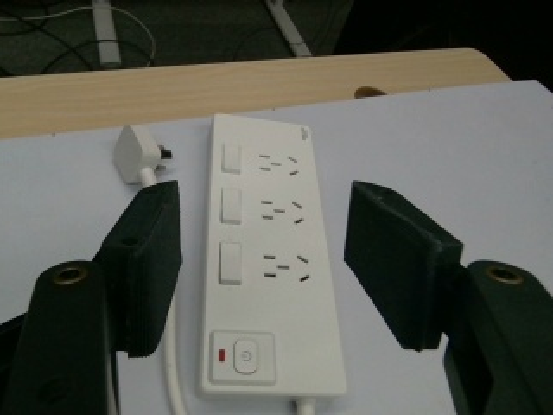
Camera distance of the point at <529, 258>?
Options: 193 millimetres | 584 millimetres | 111 millimetres | 336 millimetres
336 millimetres
Is the point at <116, 63> or the point at <156, 192> the nearer one?
Options: the point at <156, 192> | the point at <116, 63>
the point at <156, 192>
Estimate, in the real 3D scene, the distance from the point at <529, 258> to the point at <254, 317>.
Options: 133 millimetres | 252 millimetres
252 millimetres
Depth estimate for the point at <360, 344>, please.
Options: 256 millimetres | 378 millimetres
256 millimetres
Which of these is closer to the viewer: the point at <339, 358> or the point at <120, 30>?
Options: the point at <339, 358> | the point at <120, 30>
the point at <339, 358>
dist the point at <120, 30> to the point at <156, 192>?
Options: 3079 millimetres | 1502 millimetres
1502 millimetres
